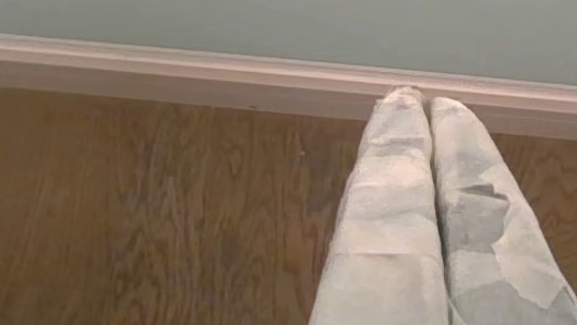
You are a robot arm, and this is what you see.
Operator: What distance is the point at (465,21) from the camera at in centimeters? No need to be exact. Digits only.
Robot: 62
Operator: What distance is the point at (569,68) from the camera at in centimeters? No need to be exact. Digits only.
Robot: 67
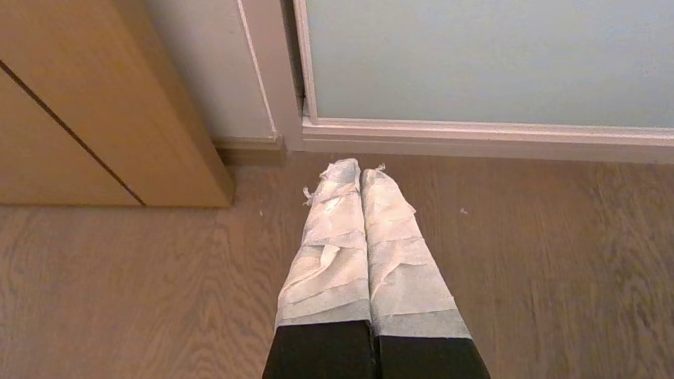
Operator: What distance is the point at (88,76) from the camera at in centimeters? No need to be exact. Digits only.
Robot: 43
Operator: What distance is the point at (146,30) from the camera at in centimeters? No need to be exact. Digits only.
Robot: 41
